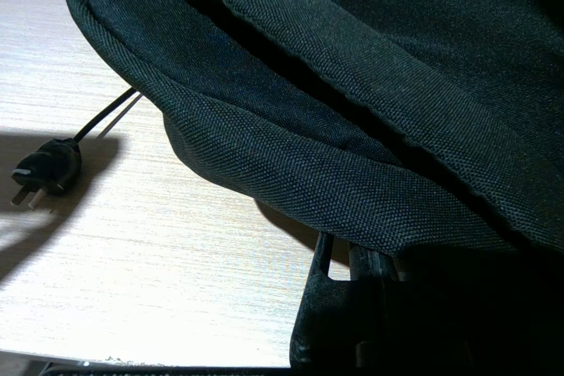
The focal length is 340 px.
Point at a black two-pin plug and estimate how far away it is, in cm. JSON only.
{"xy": [45, 174], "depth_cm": 23.2}
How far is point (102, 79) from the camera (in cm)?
30.1
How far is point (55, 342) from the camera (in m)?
0.20
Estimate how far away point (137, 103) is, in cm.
28.8
